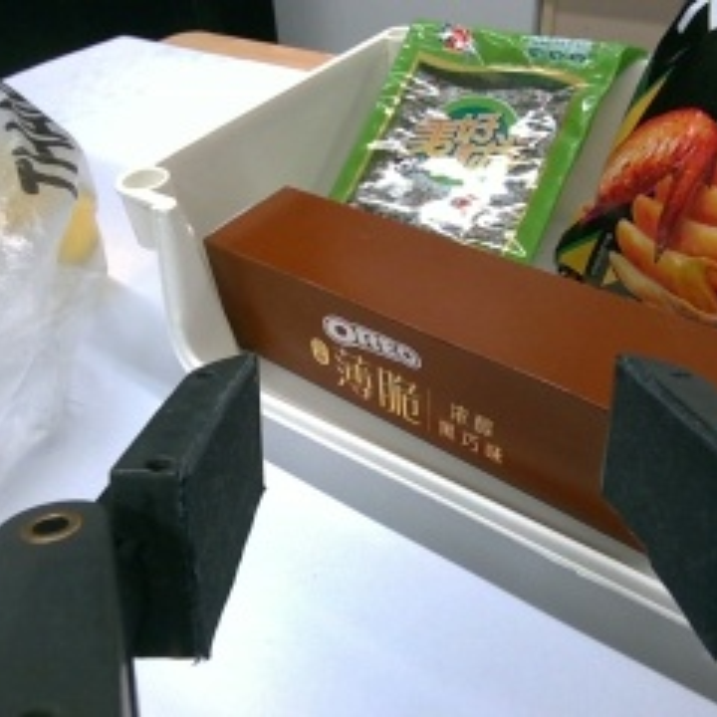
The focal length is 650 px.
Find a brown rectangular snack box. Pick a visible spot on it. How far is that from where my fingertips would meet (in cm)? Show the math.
Where the fingertips would meet: pixel (432, 396), depth ≈ 11.2 cm
Brown rectangular snack box: pixel (467, 371), depth ≈ 19.3 cm
Ahead = object depth - fingertip depth = 19.3 - 11.2 = 8.1 cm
Right of the fingertips ≈ 1.7 cm
Down from the fingertips ≈ -0.2 cm
Total distance = sqrt(ahead^2 + right^2 + down^2) = sqrt(8.1^2 + 1.7^2 + (-0.2)^2) = 8.3 cm
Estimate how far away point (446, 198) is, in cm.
28.5
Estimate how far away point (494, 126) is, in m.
0.289
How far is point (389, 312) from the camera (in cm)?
20.3
